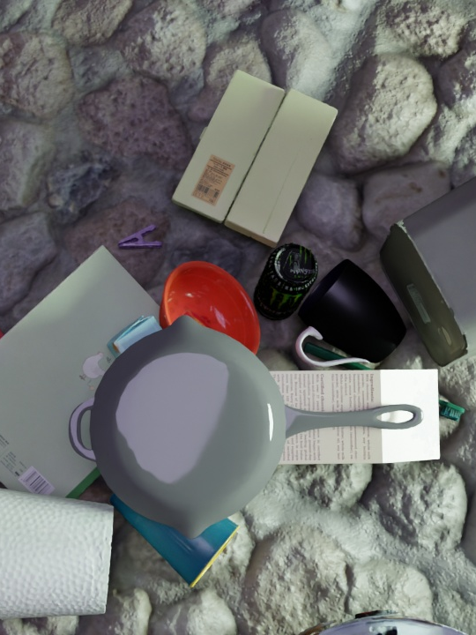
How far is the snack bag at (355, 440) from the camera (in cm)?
85.7
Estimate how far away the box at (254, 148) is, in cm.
93.5
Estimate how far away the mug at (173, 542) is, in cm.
83.4
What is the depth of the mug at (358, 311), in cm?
88.4
